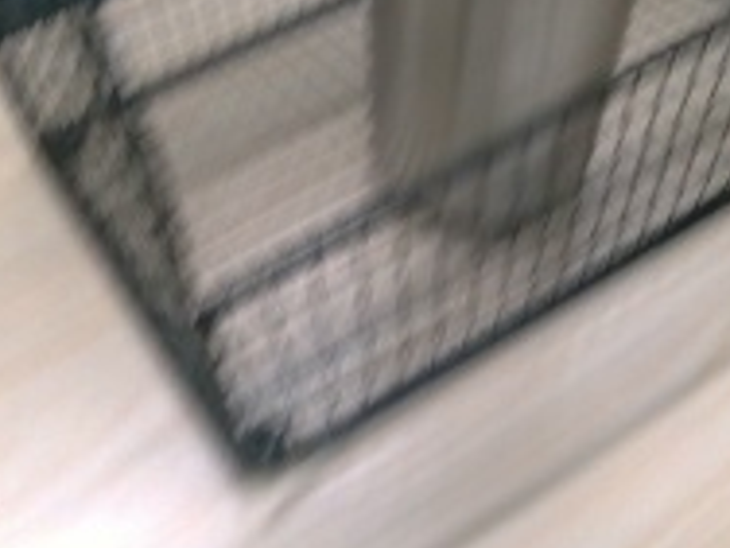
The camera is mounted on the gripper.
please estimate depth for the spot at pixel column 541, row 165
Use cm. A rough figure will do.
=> 31 centimetres
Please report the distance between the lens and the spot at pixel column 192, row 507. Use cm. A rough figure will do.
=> 27 centimetres
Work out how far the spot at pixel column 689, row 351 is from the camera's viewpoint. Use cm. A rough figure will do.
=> 30 centimetres
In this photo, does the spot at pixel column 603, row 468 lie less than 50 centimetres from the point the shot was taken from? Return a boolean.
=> true
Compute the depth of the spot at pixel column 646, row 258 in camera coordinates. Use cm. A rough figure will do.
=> 32 centimetres
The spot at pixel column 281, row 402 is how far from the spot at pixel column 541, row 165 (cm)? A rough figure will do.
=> 12 centimetres
